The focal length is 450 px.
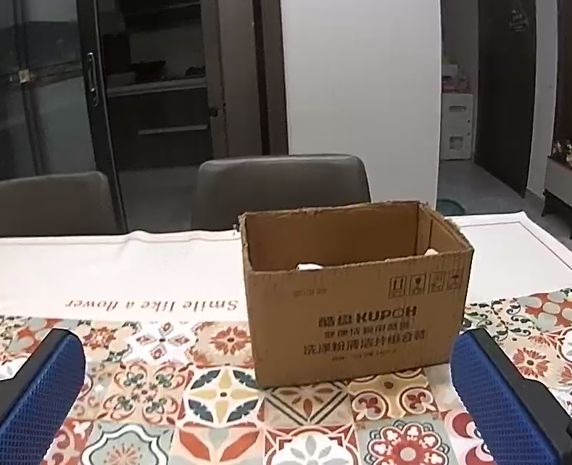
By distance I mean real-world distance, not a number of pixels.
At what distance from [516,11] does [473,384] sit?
134.55 inches

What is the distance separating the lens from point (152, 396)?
1.523 feet

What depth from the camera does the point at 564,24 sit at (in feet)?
6.863

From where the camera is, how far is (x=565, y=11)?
2055 mm

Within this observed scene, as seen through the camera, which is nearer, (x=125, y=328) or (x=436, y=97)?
(x=125, y=328)

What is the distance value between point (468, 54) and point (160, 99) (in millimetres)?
2696

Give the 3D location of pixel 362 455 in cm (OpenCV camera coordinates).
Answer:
(7.4, 21.3, 38.3)

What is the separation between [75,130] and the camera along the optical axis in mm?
1707

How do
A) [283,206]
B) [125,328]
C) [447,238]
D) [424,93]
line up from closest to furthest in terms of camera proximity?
[447,238] → [125,328] → [283,206] → [424,93]

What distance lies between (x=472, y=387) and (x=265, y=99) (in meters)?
1.569

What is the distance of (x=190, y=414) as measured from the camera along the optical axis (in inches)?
17.29

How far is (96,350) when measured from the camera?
535 mm

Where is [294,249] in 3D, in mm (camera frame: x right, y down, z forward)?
(11, 22, 561)

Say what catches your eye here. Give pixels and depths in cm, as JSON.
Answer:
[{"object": "brown cardboard box", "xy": [357, 293], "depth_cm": 42.6}]

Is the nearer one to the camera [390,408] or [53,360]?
[53,360]

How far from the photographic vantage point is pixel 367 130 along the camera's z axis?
1.622 m

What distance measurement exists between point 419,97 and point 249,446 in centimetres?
147.1

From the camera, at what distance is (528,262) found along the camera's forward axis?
2.244ft
